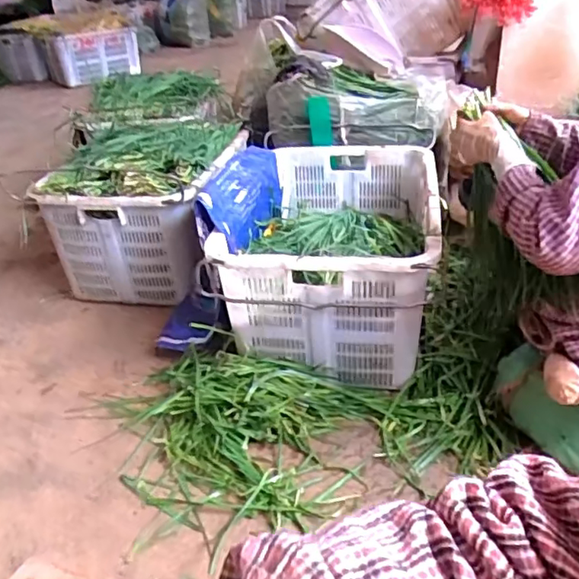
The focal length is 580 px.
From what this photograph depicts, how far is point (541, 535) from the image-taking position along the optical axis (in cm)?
29.0

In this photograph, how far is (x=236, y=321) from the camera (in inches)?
45.32

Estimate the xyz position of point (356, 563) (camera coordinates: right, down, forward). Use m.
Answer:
(0.032, 0.128, 0.272)

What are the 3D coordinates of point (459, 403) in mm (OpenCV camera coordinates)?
(333, 224, 1141)

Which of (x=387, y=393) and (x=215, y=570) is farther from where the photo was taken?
(x=387, y=393)

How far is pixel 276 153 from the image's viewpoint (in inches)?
58.77

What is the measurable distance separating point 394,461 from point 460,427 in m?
0.150

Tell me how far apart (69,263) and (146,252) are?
0.199m

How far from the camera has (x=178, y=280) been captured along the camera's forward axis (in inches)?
56.22

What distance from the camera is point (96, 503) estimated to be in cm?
100.2

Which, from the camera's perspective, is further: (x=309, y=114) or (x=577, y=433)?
(x=309, y=114)

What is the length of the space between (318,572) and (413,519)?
6.5cm

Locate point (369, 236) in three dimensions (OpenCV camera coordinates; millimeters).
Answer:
(168, -111, 1215)

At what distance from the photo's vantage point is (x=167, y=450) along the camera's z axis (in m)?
1.083

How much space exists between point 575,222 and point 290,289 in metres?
0.497

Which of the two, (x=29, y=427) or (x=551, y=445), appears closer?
(x=551, y=445)

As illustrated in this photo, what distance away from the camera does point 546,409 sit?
990mm

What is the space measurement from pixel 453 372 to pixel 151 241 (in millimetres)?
734

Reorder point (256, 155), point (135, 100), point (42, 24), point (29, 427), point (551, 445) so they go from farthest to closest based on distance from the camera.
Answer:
point (42, 24)
point (135, 100)
point (256, 155)
point (29, 427)
point (551, 445)

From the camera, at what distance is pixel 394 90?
5.124 ft

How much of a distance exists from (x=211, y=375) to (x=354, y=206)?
0.665 meters

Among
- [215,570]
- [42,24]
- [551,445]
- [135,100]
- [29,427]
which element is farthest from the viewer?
[42,24]

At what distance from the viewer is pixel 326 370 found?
1.175 metres
